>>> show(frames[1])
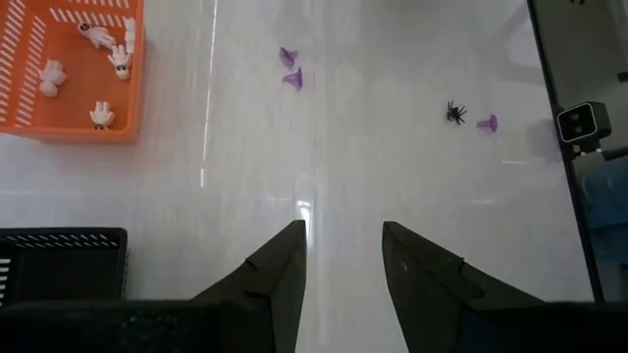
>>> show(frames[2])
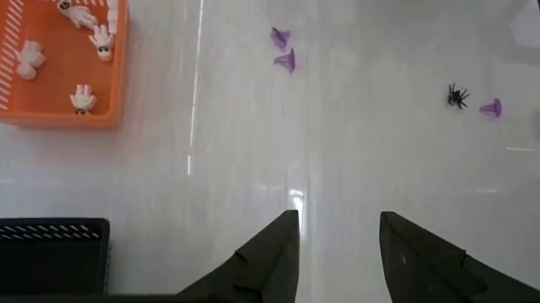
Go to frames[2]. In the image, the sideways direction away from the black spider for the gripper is left.
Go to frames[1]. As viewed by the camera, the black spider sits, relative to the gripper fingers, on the right.
